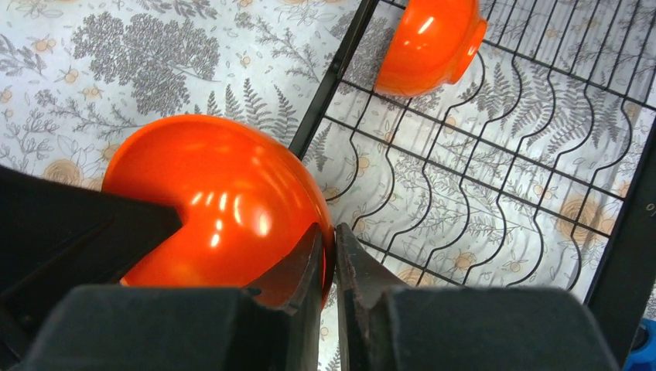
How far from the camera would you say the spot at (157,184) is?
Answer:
Around 16 cm
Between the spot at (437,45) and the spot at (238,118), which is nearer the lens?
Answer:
The spot at (437,45)
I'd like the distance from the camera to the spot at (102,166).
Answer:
Around 33 cm
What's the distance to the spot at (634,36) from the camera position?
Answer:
Around 33 cm
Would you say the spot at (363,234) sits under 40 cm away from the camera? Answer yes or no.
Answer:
Yes
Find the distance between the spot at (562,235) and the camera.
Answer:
Around 31 cm
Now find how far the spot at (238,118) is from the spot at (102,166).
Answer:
Around 14 cm
